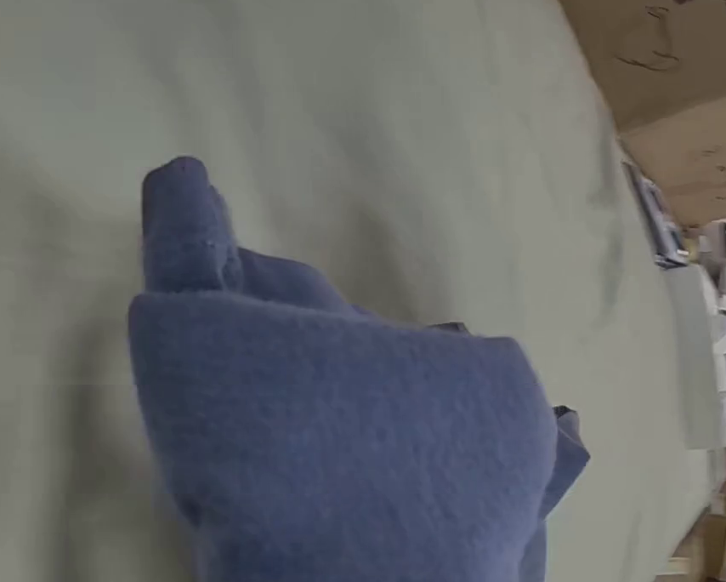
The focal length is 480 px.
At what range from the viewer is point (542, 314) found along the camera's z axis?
11.77 inches

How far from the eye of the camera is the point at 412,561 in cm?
5.6

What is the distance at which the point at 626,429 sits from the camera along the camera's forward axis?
0.379 metres

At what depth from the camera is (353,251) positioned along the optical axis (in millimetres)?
193

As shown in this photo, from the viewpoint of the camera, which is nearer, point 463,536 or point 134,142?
point 463,536

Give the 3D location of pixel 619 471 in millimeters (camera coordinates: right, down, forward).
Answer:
(218, 144, 349)

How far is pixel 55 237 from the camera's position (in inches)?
4.58

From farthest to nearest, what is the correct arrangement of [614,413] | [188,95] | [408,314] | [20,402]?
[614,413] > [408,314] > [188,95] > [20,402]

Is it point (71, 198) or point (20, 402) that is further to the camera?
point (71, 198)

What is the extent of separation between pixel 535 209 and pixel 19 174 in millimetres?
314

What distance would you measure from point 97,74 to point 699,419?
0.775 m

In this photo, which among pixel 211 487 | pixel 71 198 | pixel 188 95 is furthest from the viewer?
pixel 188 95

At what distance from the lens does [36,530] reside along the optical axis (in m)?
0.091

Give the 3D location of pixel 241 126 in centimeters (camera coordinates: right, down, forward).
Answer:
(-4.4, -6.2, 17.1)

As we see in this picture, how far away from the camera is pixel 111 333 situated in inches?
4.76

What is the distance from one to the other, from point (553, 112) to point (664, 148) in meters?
0.415

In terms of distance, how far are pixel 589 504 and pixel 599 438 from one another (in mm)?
57

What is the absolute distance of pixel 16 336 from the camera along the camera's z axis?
0.103 metres

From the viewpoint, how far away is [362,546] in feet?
0.184

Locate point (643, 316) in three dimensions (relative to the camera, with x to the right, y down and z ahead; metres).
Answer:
(0.322, 0.017, 0.497)

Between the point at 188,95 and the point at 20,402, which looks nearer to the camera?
the point at 20,402

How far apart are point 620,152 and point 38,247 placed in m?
0.753
